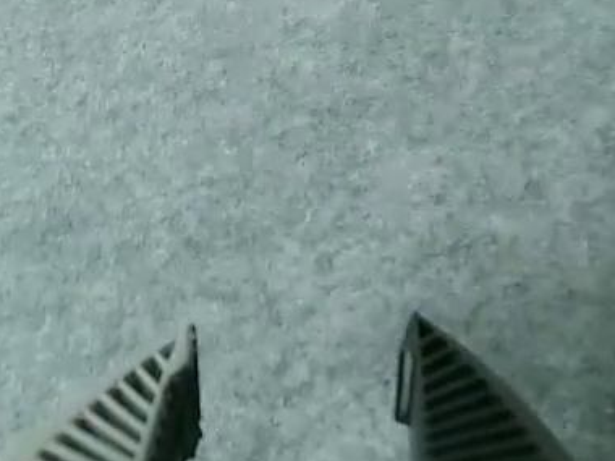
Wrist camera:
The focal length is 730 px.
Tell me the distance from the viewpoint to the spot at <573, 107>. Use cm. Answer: The spot at <573, 107> sits about 22.6 centimetres away.
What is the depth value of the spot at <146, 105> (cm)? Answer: About 26.5 centimetres from the camera.
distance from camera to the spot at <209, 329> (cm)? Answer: Around 22.1 centimetres.
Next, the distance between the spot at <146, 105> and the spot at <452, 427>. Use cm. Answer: Around 19.4 centimetres, point to point.
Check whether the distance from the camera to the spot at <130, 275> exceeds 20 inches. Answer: No
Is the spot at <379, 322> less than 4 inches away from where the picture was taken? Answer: No
